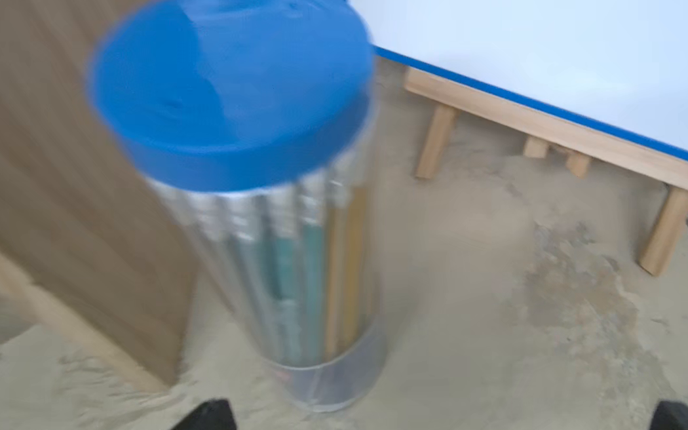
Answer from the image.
Out of the blue-lidded pencil cylinder seen at [257, 170] and the surface at [449, 326], which one is the farther away?
surface at [449, 326]
please estimate depth for the surface at [38, 69]
Answer in cm.
18.5
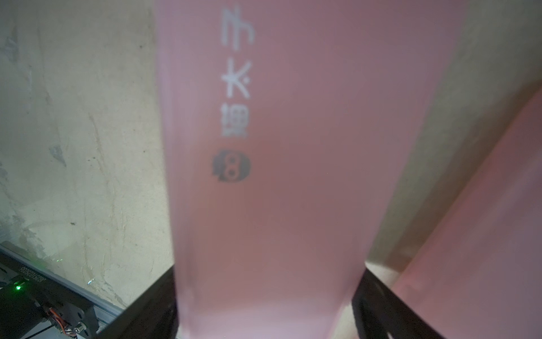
Out of the surface at [415, 247] and the surface at [471, 20], which one is the farther away?
surface at [415, 247]
please estimate depth for the surface at [464, 192]
Answer in cm.
7.8
